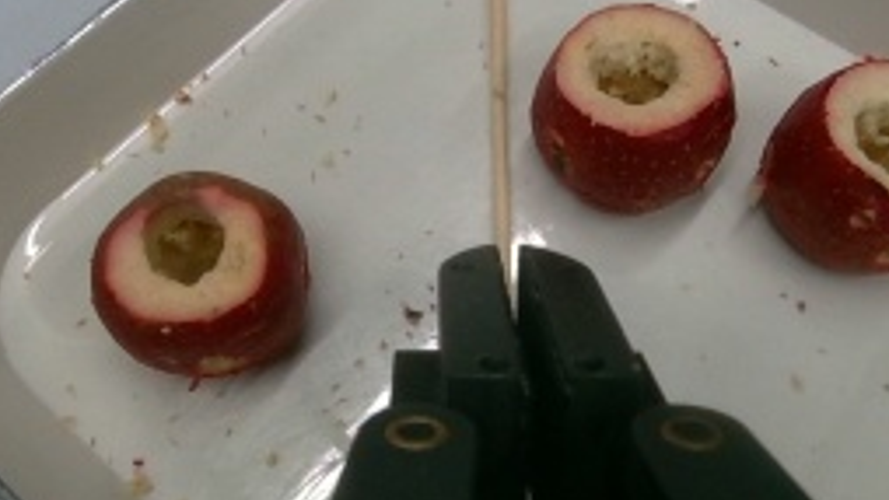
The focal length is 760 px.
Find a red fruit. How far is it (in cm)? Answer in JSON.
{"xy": [635, 103], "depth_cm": 11.4}
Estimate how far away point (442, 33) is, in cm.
13.8
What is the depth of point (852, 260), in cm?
11.1
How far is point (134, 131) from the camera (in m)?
0.129
